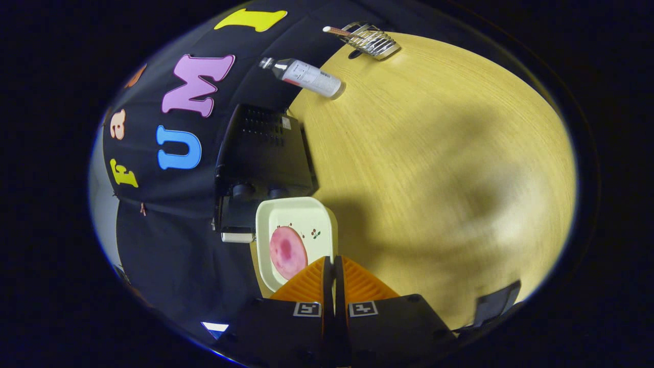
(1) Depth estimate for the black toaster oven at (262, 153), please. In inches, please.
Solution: 10.6
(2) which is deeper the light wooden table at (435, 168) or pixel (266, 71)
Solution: pixel (266, 71)
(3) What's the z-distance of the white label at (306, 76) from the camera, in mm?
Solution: 246
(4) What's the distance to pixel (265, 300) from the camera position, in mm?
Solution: 65
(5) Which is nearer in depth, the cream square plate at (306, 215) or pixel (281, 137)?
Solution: cream square plate at (306, 215)
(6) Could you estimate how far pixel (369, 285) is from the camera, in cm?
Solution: 9.2
